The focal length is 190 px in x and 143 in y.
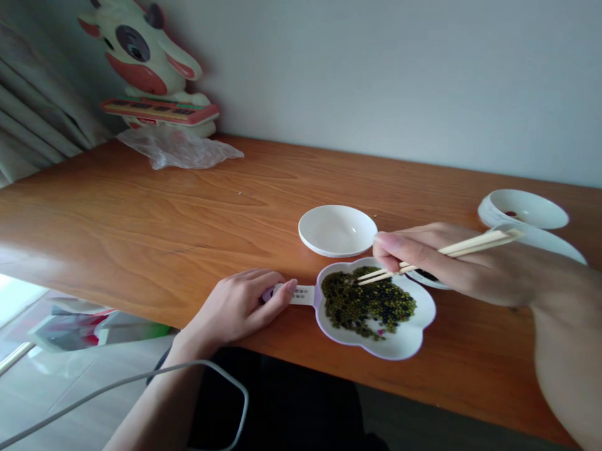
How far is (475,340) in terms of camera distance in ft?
0.79

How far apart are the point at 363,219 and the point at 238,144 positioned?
0.47 metres

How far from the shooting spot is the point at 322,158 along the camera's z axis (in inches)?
20.58

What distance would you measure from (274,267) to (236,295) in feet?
0.32

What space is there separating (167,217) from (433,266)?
417mm

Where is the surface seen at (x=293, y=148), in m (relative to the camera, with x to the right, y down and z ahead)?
(-0.020, -0.285, 0.546)

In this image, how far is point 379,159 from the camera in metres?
0.52

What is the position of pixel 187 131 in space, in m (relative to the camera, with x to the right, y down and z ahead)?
(-0.272, -0.300, 0.474)

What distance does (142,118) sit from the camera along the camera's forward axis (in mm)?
480

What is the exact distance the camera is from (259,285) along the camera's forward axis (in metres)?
0.23

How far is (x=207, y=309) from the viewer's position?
0.23 m

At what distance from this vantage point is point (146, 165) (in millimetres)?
486

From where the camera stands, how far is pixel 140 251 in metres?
0.31

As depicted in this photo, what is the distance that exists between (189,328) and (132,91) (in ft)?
2.42

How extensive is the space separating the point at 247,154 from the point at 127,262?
417 mm

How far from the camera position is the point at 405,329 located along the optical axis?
234 millimetres

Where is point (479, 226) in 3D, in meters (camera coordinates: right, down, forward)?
(0.325, 0.003, 0.350)
